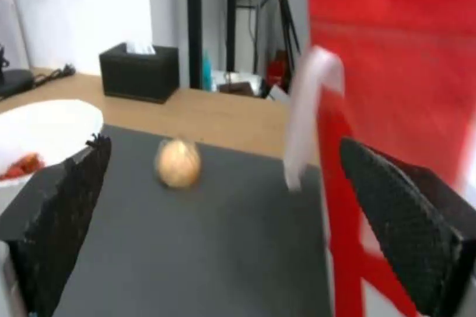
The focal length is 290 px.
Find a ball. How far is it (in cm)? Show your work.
Position in the image: (177, 162)
Edges: (155, 163), (200, 163)
Size in pixels = 200 - 155 = 45 px
Actual size ≈ 8.4 cm
Distance = focal length · actual size / size in pixels = 290 · 8.4 / 45 = 54.1 cm
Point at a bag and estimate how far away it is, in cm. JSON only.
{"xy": [405, 111], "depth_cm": 16.9}
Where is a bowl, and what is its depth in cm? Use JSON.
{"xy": [22, 140], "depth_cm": 55.2}
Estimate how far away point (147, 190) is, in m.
0.527
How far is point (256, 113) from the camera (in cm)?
73.8
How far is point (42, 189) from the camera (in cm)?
8.9
